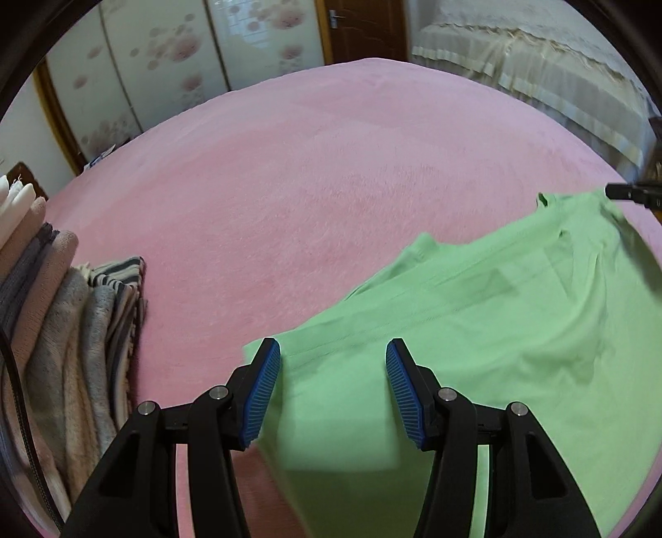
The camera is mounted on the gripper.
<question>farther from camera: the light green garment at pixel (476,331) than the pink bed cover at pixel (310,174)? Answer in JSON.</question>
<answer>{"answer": false}</answer>
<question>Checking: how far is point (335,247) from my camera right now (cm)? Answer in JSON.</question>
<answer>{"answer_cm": 19}</answer>
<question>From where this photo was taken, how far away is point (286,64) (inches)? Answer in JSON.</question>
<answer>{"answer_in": 49}</answer>
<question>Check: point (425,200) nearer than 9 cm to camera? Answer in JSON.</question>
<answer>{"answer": false}</answer>
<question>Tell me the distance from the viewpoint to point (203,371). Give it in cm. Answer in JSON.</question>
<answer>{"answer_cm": 15}</answer>
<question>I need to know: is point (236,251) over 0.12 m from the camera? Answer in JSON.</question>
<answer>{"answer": true}</answer>
